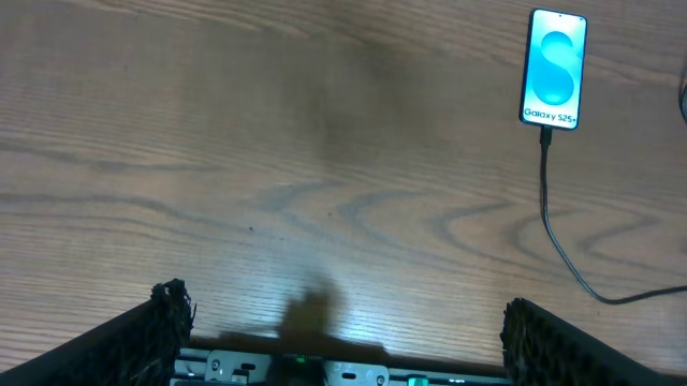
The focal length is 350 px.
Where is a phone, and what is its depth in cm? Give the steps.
Location: (556, 39)
Opposite edges: (525, 66), (582, 72)
Apparent size = sqrt((582 - 525)^2 + (72 - 66)^2) = 57 px
True size: about 7.5 cm
Distance = focal length * true size / apparent size = 350 * 7.5 / 57 = 46.1 cm
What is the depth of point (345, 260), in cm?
41.8
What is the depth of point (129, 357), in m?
0.078
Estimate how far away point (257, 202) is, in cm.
41.8
